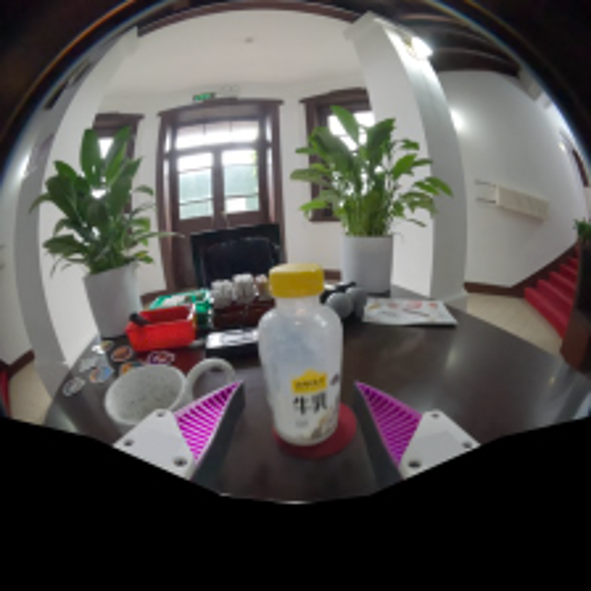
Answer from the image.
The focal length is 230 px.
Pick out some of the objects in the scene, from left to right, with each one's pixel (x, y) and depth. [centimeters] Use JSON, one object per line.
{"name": "round sticker", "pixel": [104, 346], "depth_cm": 36.8}
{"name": "round sticker", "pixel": [122, 352], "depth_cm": 36.0}
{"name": "white speckled mug", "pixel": [141, 391], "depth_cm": 19.1}
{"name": "round sticker", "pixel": [159, 357], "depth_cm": 35.0}
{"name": "red box", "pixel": [170, 328], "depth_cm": 36.8}
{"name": "black chair", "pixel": [217, 254], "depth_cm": 92.8}
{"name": "smartphone", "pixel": [222, 344], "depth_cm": 35.7}
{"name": "brown tray", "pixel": [238, 315], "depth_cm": 45.1}
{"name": "plastic milk bottle", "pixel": [299, 341], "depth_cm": 15.5}
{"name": "gray round object", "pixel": [341, 304], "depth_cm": 43.1}
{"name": "red round coaster", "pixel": [346, 420], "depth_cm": 21.6}
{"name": "gray round object", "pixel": [360, 299], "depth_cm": 45.8}

